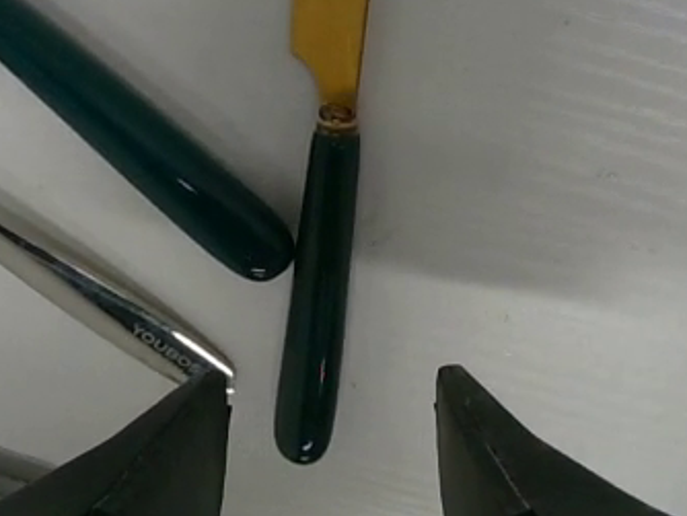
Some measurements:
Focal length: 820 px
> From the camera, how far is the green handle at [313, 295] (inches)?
about 6.8in
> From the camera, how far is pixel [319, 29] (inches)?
about 6.1in
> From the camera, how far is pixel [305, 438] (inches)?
about 7.4in
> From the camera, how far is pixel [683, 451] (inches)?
about 7.0in
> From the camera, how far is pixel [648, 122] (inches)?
about 5.9in
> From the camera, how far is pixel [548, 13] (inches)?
about 5.7in
